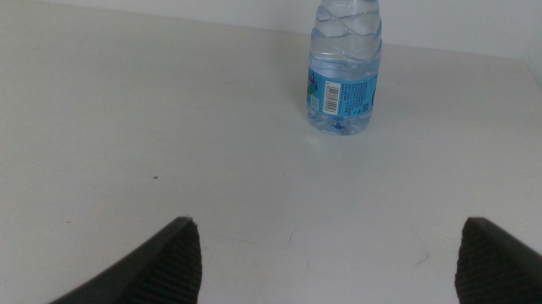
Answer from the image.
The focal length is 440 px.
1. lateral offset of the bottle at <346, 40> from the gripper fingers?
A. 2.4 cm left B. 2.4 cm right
B
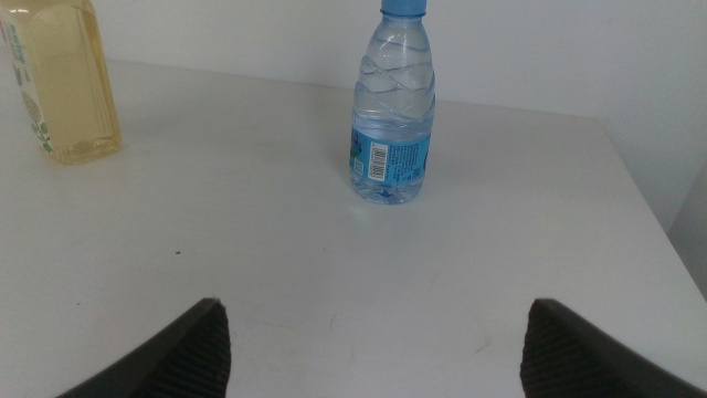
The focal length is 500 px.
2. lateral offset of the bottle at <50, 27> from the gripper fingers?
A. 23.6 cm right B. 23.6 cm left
B
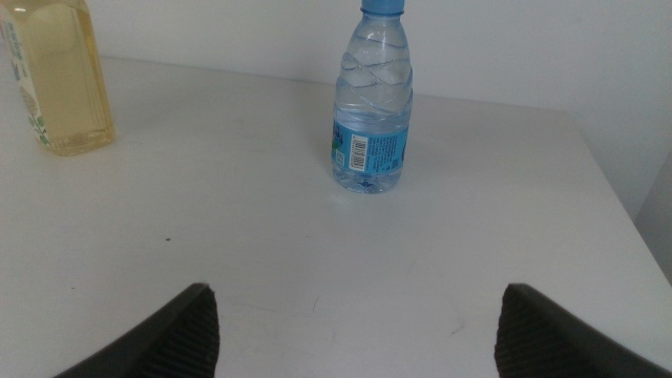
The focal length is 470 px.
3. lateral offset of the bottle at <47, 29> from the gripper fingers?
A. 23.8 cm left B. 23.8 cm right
A
